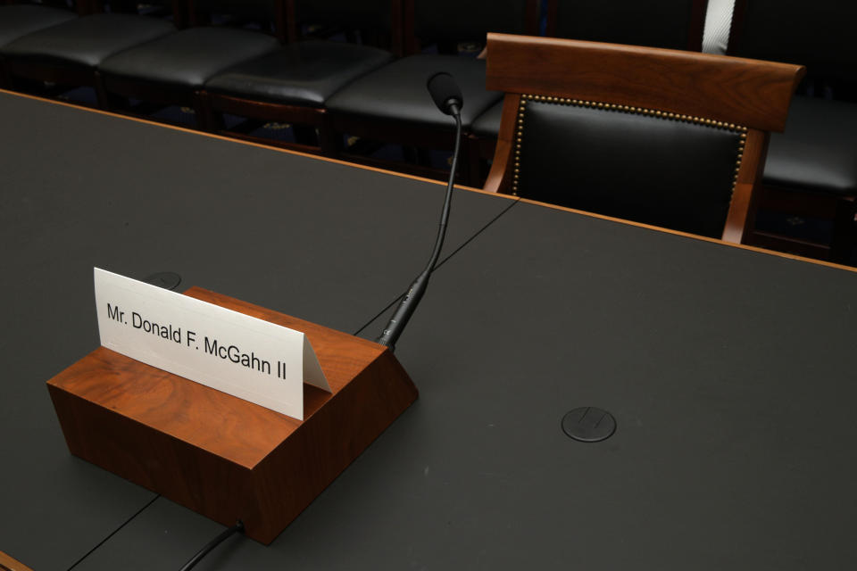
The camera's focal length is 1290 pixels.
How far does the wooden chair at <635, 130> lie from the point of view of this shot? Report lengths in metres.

around 2.11 m

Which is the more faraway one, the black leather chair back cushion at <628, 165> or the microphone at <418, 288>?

the black leather chair back cushion

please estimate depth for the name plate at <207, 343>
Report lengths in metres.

around 1.49 m

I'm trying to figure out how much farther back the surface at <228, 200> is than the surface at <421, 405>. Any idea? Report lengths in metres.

around 0.49 m

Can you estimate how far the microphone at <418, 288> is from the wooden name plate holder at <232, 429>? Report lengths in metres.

around 0.34 m

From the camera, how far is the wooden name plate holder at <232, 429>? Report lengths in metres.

around 1.46 m

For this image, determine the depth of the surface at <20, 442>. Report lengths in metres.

around 1.59 m

